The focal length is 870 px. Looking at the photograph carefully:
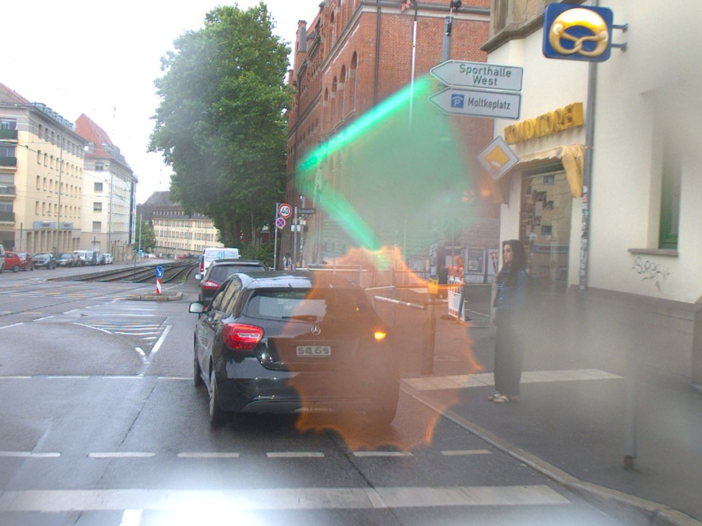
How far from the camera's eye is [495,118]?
11.6m

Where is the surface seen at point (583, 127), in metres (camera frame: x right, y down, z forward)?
(3.44, -1.92, 13.06)

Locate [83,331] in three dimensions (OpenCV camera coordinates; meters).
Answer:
(-5.40, 1.33, 17.45)

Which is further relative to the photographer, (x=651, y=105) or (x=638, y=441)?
(x=651, y=105)

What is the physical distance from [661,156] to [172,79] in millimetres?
55734

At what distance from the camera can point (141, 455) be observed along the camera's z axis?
273 inches

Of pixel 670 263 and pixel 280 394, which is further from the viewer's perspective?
pixel 670 263

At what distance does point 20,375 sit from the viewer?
1117cm

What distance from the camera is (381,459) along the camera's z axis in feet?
23.5

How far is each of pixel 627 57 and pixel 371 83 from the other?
87.7 ft

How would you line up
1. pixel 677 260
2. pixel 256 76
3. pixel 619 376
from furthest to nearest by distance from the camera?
1. pixel 256 76
2. pixel 619 376
3. pixel 677 260

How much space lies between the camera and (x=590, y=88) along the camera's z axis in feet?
42.1

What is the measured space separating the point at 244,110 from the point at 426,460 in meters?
54.9

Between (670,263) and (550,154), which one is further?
(550,154)

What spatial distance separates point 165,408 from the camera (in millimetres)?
8821

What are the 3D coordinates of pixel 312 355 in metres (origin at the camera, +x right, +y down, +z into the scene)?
(-0.33, 0.76, 7.52)

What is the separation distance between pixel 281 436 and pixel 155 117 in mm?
65667

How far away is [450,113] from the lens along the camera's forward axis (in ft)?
38.3

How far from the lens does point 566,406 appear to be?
9048 millimetres

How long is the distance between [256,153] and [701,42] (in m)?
51.4

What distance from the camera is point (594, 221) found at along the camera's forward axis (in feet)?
41.2

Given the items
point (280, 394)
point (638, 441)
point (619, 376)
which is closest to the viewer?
point (638, 441)

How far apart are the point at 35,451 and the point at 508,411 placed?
4784 mm
